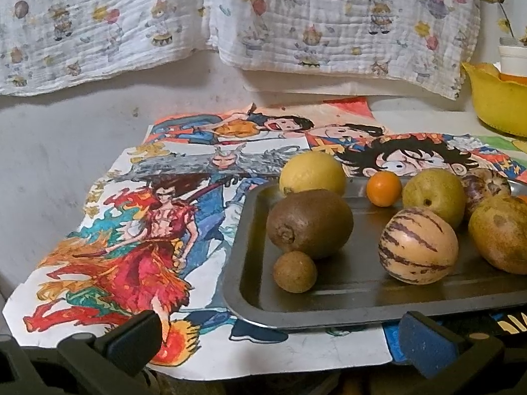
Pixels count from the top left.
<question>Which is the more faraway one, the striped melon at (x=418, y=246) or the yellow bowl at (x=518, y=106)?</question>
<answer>The yellow bowl is farther.</answer>
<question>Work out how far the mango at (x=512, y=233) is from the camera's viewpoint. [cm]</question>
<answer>Somewhere near 21.7cm.</answer>
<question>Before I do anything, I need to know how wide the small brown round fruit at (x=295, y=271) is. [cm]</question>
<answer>Just about 2.8cm.</answer>
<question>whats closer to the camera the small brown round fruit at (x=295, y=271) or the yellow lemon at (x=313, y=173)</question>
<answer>Should be the small brown round fruit.</answer>
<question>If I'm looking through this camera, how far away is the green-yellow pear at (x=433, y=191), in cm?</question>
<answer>Its depth is about 26.6cm.</answer>
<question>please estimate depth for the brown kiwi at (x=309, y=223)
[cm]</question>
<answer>Estimated at 24.8cm.</answer>
